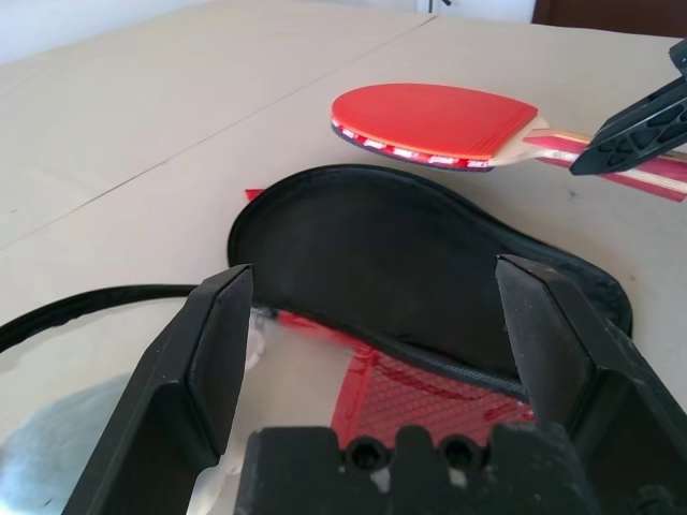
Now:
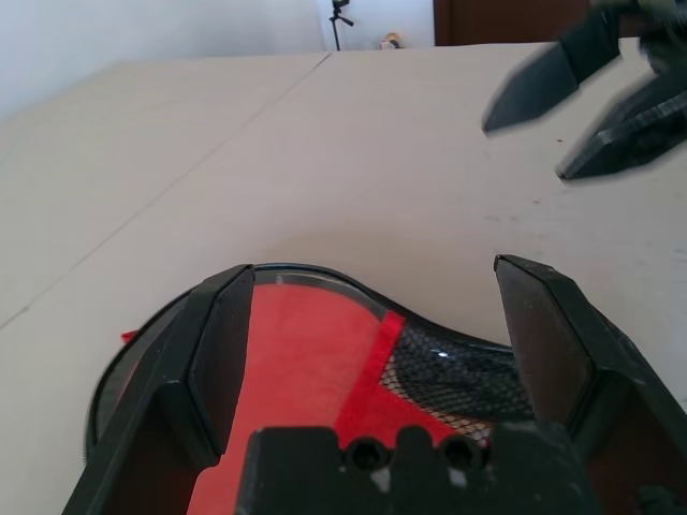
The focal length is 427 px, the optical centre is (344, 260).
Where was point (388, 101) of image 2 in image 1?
[483, 64]
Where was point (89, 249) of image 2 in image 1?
[213, 136]
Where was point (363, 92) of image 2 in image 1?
[460, 54]
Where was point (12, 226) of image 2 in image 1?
[147, 110]
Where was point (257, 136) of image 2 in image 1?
[359, 75]
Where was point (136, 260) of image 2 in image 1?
[254, 149]
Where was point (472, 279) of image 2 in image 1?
[538, 205]
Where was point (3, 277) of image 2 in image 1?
[144, 144]
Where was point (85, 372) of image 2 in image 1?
[215, 215]
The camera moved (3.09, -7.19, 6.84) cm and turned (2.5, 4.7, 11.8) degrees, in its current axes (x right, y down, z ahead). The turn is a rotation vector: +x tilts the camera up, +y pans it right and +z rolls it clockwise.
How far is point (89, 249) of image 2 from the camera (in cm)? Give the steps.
In image 1: (213, 136)
Lens distortion: small
Without the rotation = (213, 136) rotated by (-2.5, -4.7, -11.8) degrees = (154, 186)
Parallax in x = 154 - 89 = 65 px
Pixels from centre = 154 - 344 = -190 px
Depth = (focal length · move right - pixels from centre · move ahead) / parallax = (427 · 3.09 - (-190) · 6.84) / 65 = (1319.43 - (-1299.6)) / 65 = 2619.03 / 65 = 40.3 cm
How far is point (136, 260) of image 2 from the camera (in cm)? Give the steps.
In image 1: (254, 149)
Lens distortion: small
Without the rotation = (254, 149) rotated by (-2.5, -4.7, -11.8) degrees = (199, 191)
Parallax in y = 191 - 260 = -69 px
Pixels from centre = 191 - 260 = -69 px
Depth = (focal length · move down - pixels from centre · move ahead) / parallax = (427 · (-7.19) - (-69) · 6.84) / (-69) = (-3070.13 - (-471.96)) / (-69) = -2598.17 / (-69) = 37.7 cm
